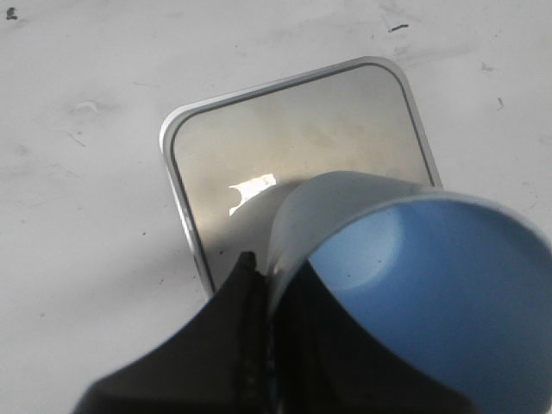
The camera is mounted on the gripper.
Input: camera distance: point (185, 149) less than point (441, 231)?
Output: No
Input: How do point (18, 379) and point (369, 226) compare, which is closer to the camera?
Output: Point (369, 226)
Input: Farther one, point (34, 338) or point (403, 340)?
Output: Point (34, 338)
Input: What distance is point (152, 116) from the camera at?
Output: 25.3 cm
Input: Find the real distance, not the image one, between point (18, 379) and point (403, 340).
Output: 20.8 cm
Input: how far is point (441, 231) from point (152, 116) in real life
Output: 17.3 cm
